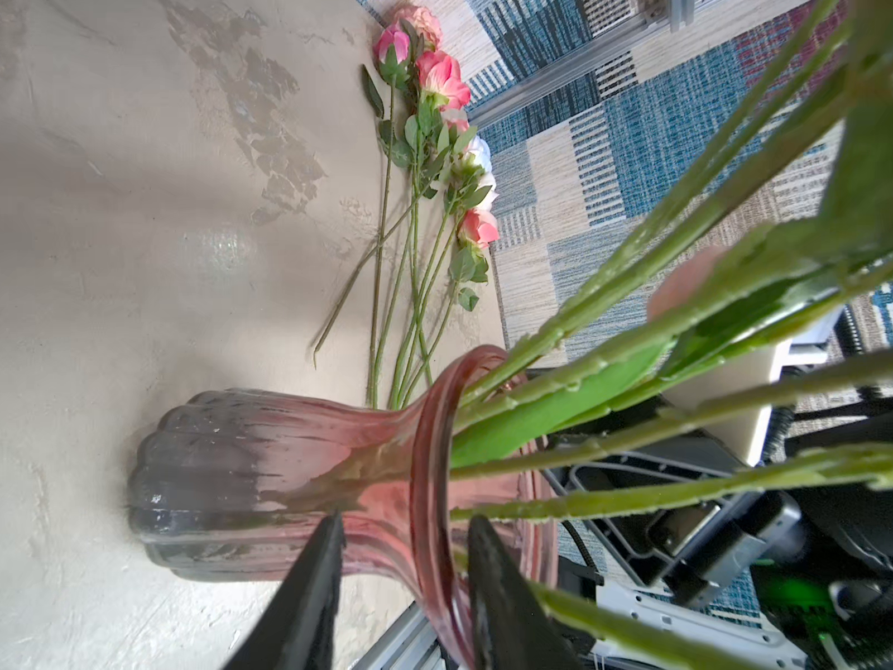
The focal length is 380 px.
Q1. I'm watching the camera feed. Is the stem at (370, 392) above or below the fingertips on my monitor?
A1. Above.

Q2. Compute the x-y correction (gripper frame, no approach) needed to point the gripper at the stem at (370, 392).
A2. 3.5 cm left, 15.2 cm down.

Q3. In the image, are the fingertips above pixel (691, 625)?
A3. Yes.

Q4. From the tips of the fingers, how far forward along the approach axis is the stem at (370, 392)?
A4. Approximately 26.6 cm.

